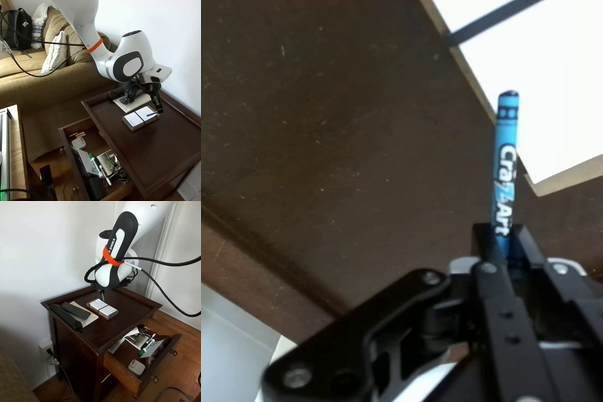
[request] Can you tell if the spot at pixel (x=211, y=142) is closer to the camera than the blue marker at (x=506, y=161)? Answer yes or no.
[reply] No
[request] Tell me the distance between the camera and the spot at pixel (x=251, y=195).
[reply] Around 268 mm
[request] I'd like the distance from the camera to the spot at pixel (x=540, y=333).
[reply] Around 126 mm
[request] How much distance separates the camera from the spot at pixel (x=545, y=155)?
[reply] Around 184 mm
